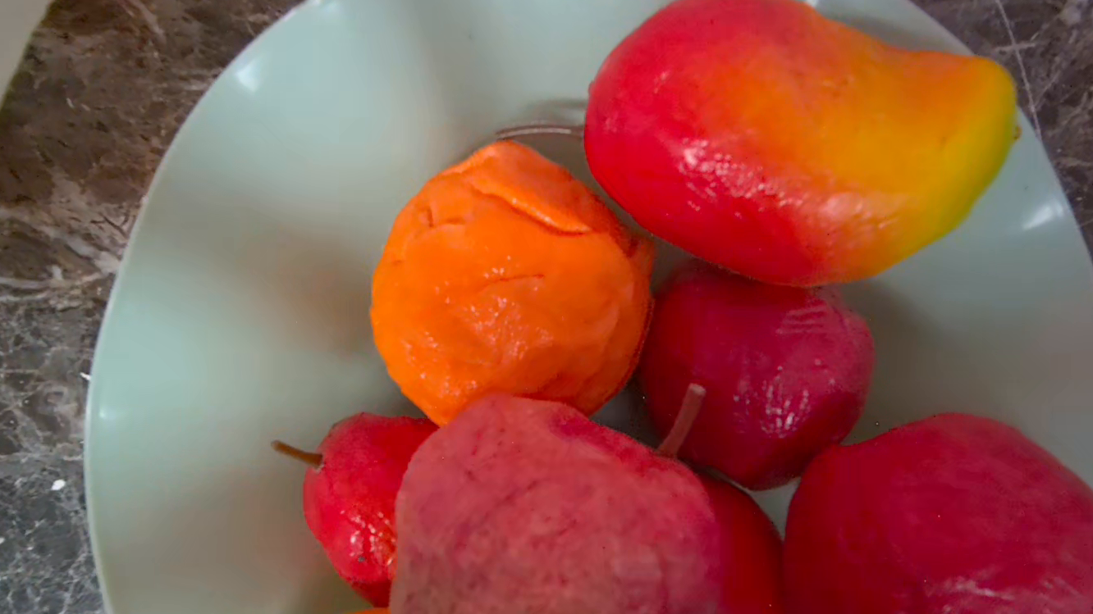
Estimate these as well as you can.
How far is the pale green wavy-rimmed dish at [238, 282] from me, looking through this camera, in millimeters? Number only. 135
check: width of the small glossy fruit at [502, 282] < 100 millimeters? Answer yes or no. yes
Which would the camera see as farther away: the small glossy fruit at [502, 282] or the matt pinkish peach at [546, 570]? small glossy fruit
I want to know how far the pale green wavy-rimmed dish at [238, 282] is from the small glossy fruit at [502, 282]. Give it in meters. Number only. 0.067
